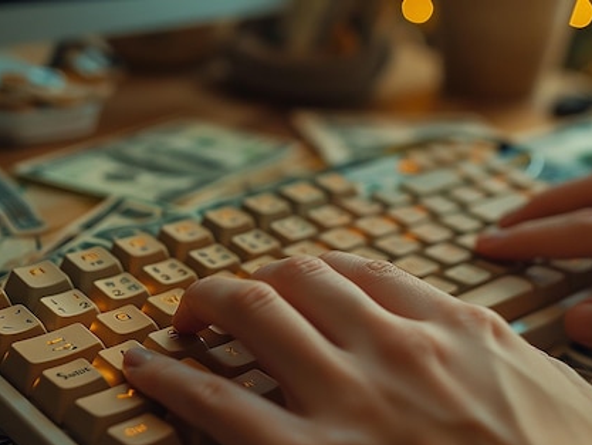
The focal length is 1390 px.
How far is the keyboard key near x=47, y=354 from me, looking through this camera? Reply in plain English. In camera coordinates, the keyboard key near x=47, y=354 has a depth of 41.0 centimeters.
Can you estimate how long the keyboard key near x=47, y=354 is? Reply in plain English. The actual length of the keyboard key near x=47, y=354 is close to 2.9 centimeters.
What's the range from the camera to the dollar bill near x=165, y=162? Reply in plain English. The dollar bill near x=165, y=162 has a depth from the camera of 60.9 centimeters.
